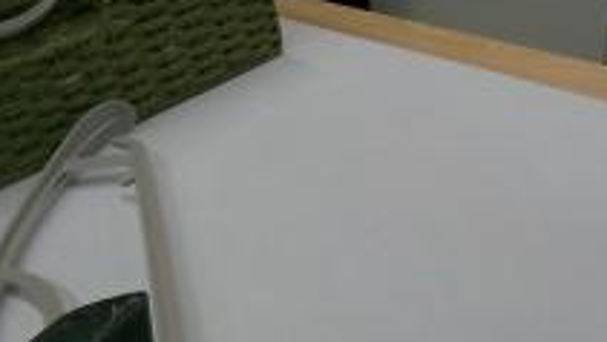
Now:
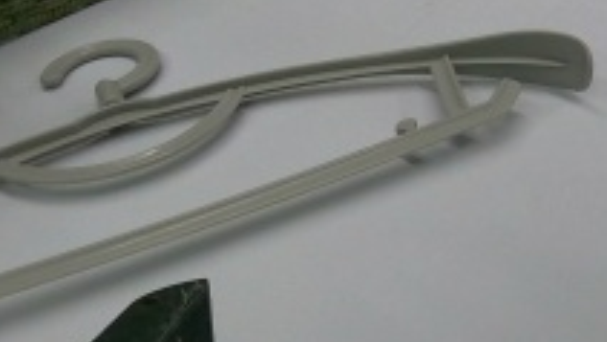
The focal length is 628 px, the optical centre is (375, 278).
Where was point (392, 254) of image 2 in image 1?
out of view
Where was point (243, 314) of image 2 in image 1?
out of view
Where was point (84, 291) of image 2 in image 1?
out of view
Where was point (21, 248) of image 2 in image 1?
out of view
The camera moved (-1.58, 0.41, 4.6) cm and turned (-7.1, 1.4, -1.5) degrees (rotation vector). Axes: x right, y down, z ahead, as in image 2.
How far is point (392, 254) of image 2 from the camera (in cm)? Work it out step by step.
Match in image 1: out of view, so can't triangulate
Estimated depth ≈ 24.2 cm
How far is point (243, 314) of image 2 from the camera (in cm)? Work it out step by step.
Match in image 1: out of view, so can't triangulate
Estimated depth ≈ 22.7 cm
